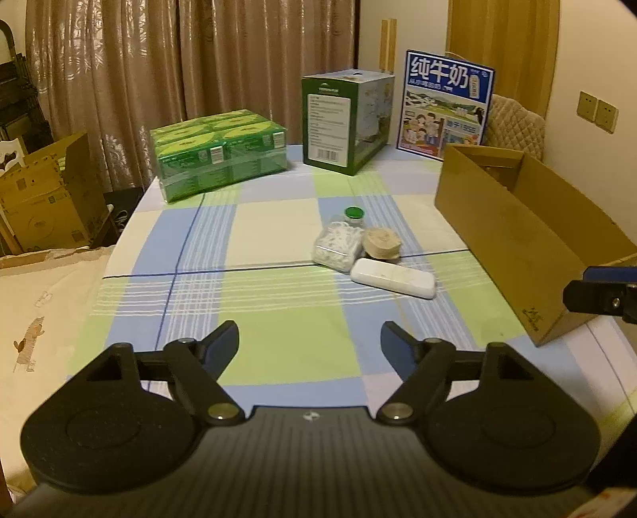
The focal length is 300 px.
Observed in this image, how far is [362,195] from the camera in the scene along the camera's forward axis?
560 mm

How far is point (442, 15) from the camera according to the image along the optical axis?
574 mm

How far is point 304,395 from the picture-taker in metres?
0.262

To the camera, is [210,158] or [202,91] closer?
[210,158]

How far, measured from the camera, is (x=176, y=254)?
41.8 cm

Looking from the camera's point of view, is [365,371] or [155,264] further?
[155,264]

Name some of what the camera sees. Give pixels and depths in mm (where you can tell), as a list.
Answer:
- clear plastic jar (339, 245)
- checked tablecloth (279, 343): 310 mm
- green shrink-wrapped pack (219, 154): 523 mm
- blue milk box (446, 102): 613 mm
- green carton (346, 120): 547 mm
- white oblong case (393, 278): 369 mm

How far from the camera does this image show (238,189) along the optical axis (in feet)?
1.861

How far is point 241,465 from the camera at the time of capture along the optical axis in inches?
1.72

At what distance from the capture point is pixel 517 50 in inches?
23.71

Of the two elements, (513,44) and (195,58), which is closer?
(513,44)

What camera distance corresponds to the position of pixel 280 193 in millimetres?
555

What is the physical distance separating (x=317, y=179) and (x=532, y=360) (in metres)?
0.506

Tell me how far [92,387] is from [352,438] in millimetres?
66

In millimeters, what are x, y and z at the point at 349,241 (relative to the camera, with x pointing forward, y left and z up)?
(408, -53, 17)

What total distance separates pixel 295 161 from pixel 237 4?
113.1 centimetres

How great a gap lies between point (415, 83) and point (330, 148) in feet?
0.978

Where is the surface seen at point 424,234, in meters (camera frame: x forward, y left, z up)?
(0.466, -0.187, 0.031)
